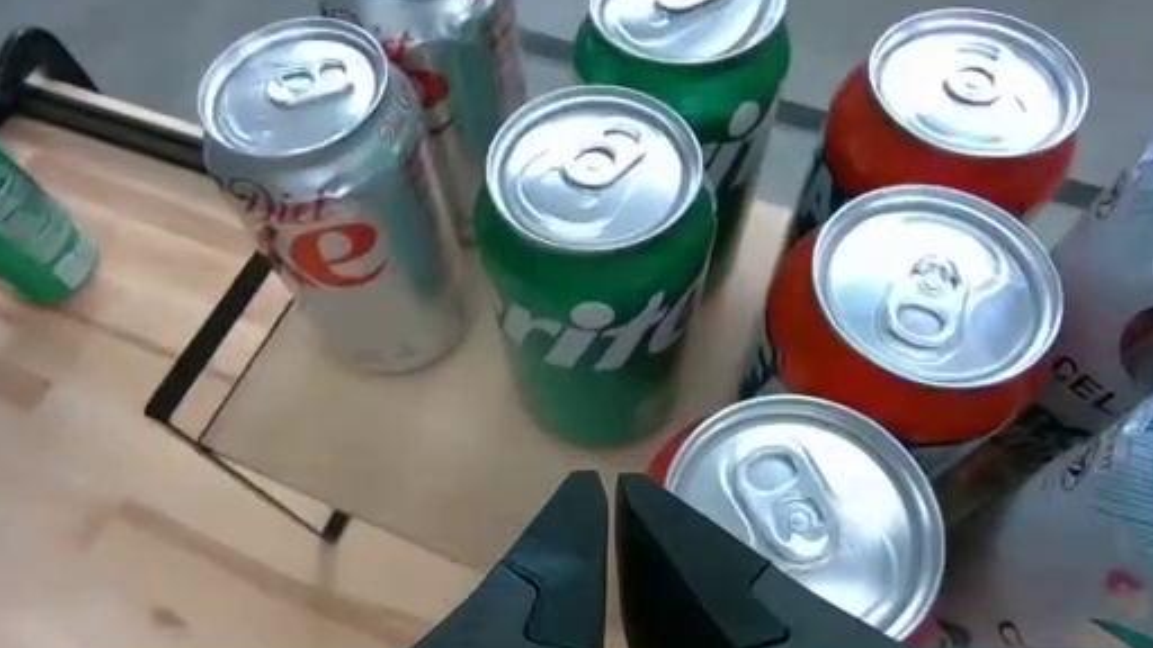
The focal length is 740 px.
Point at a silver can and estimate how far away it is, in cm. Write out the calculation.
Pixel: (791, 469)
Opposite edges: (710, 418), (943, 573)
Span in the image = √((943 − 710)² + (573 − 418)²) = 280 px
Physical span ≈ 5.2 cm
Depth = focal length × physical span ÷ span in the image = 740 × 5.2 ÷ 280 = 13.7 cm
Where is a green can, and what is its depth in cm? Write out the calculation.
Pixel: (595, 201)
Opposite edges: (478, 239), (698, 287)
Span in the image = √((698 − 478)² + (287 − 239)²) = 225 px
Physical span ≈ 5.9 cm
Depth = focal length × physical span ÷ span in the image = 740 × 5.9 ÷ 225 = 19.4 cm
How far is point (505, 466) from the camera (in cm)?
28.1
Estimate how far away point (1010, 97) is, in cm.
18.7
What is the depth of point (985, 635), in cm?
15.9
